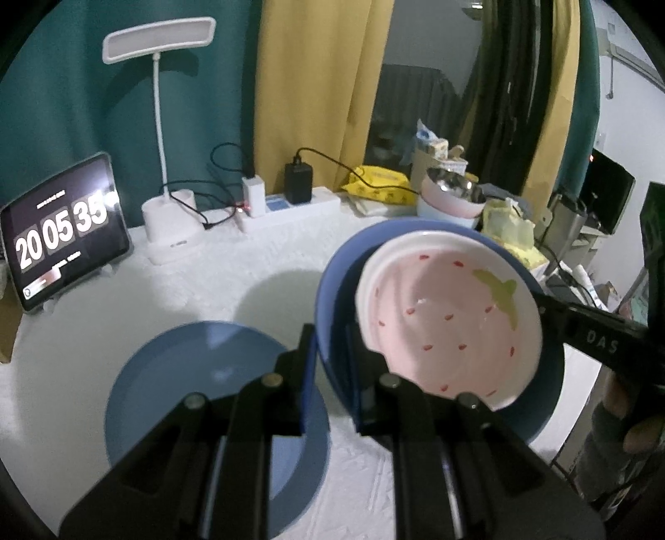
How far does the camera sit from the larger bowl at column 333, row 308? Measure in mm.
127
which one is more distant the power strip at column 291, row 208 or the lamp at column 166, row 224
power strip
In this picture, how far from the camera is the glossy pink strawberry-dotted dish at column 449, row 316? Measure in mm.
172
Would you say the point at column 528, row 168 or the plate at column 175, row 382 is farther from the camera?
point at column 528, row 168
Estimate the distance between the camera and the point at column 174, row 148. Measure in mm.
313
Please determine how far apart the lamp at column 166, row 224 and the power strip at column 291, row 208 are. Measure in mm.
208
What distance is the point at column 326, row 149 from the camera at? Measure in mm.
439
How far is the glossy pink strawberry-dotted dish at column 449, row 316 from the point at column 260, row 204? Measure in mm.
315
